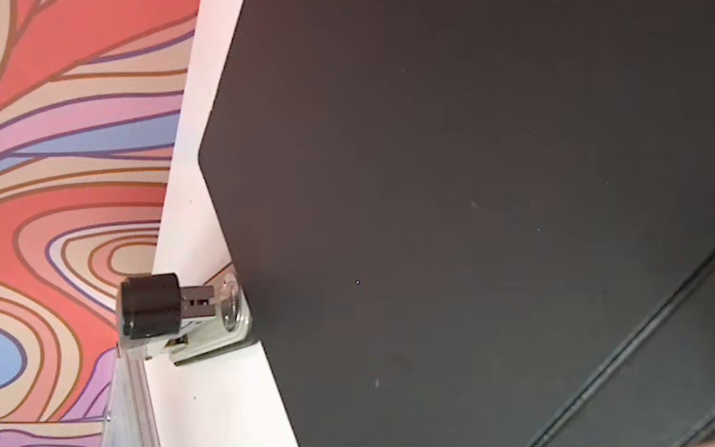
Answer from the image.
Query: Is the distance from the camera to the spot at pixel (104, 330) greater than the distance to the spot at pixel (379, 36)? Return a boolean.
Result: true
Query: I'd like the distance from the camera to the spot at pixel (648, 286). Roughly is fine.
Result: 118 mm
Query: How far are the spot at pixel (480, 260) and the spot at pixel (104, 330) from each other? Roughly is fine.
Result: 544 mm
Query: Work out which of the spot at pixel (626, 87) and the spot at pixel (538, 428) is closer to the camera.
Result: the spot at pixel (626, 87)
Query: Find the real distance, not the image one, between the spot at pixel (317, 187) and the spot at pixel (626, 87). Roughly is fine.
Result: 144 mm
